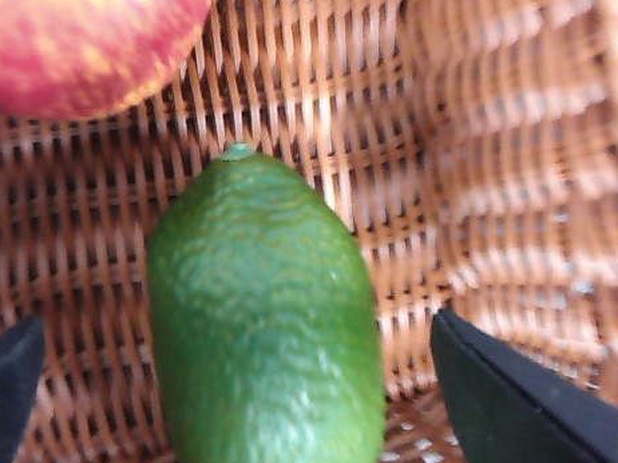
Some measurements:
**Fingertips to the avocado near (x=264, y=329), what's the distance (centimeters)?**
0.7 centimeters

